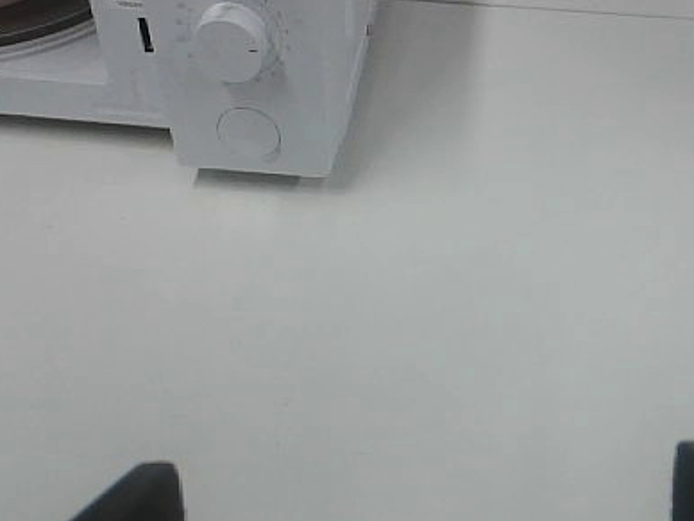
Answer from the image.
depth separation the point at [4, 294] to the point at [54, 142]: 9.1 cm
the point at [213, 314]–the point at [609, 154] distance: 26.8 cm
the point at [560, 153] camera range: 56.3 cm
